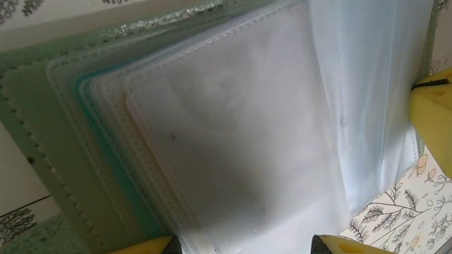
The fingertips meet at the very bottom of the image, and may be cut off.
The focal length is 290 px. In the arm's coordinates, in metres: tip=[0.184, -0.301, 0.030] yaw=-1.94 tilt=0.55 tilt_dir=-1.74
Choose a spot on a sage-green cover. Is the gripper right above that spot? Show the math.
Sage-green cover: at (45, 134)
Going straight down, the gripper lands at: (232, 232)
Gap right in the picture ≈ -0.047 m
Gap up in the picture ≈ 0.044 m
Picture right, in the arm's axes = (cos(yaw), sin(yaw)) = (cos(-1.94), sin(-1.94)) = (-0.361, -0.933)
Picture up, in the arm's axes = (-sin(yaw), cos(yaw)) = (0.933, -0.361)
Move = gap right × picture right + gap up × picture up = -0.047 × (-0.361, -0.933) + 0.044 × (0.933, -0.361) = (0.058, 0.028) m
Goal = tip + move = (0.184, -0.301) + (0.058, 0.028) = (0.242, -0.273) m
Length of the move = √(0.058² + 0.028²) = 0.064 m
Lined up (within 0.02 m)? 0.064 ≥ 0.02, so no
